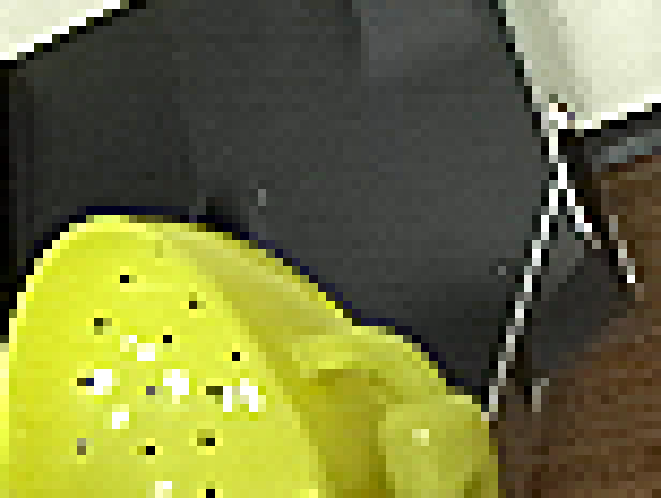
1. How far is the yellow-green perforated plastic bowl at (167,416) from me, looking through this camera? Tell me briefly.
Maybe 20.0 cm.
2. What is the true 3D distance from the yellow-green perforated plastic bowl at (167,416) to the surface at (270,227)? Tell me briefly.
29.9 cm
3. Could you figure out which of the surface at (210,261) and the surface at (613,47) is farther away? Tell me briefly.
Looks like the surface at (613,47).
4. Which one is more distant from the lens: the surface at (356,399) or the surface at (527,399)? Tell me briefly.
The surface at (527,399) is further away.
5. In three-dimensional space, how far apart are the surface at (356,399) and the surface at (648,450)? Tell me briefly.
Roughly 62.6 cm in a straight line.
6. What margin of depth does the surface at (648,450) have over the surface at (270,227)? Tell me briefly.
It's 20.6 cm farther away.
